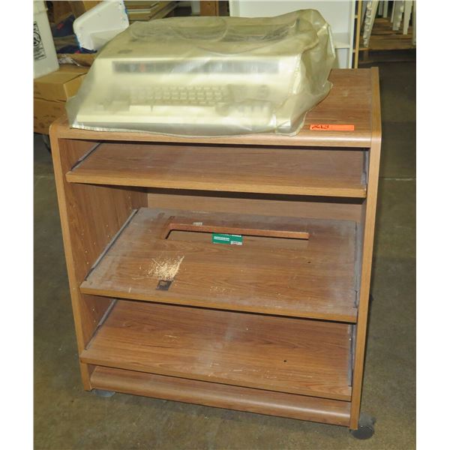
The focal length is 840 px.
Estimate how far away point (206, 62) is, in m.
1.712
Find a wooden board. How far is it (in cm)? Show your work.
Pixel: (326, 112)
Opposite edges: (61, 136), (369, 109)
Span in the image = sqrt((369 - 61)**2 + (136 - 109)**2) = 309 px
Real span ~ 63.8 cm
Distance from the camera = focal length * real span / span in the image = 840 * 63.8 / 309 = 173.4 cm
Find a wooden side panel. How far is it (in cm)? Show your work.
Pixel: (365, 253)
Opposite edges: (353, 427), (377, 67)
Span in the image = sqrt((377 - 353)**2 + (427 - 67)**2) = 361 px
Real span ~ 74.2 cm
Distance from the camera = focal length * real span / span in the image = 840 * 74.2 / 361 = 172.7 cm
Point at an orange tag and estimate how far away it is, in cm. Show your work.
Pixel: (331, 127)
Opposite edges: (310, 127), (354, 128)
Span in the image = sqrt((354 - 310)**2 + (128 - 127)**2) = 44 px
Real span ~ 8.7 cm
Distance from the camera = focal length * real span / span in the image = 840 * 8.7 / 44 = 166.1 cm
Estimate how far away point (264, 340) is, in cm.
200.0
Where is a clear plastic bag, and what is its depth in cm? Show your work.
Pixel: (208, 77)
Opposite edges: (68, 102), (334, 59)
Span in the image = sqrt((334 - 68)**2 + (102 - 59)**2) = 269 px
Real span ~ 55.2 cm
Distance from the camera = focal length * real span / span in the image = 840 * 55.2 / 269 = 172.4 cm
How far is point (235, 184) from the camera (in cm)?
171.5
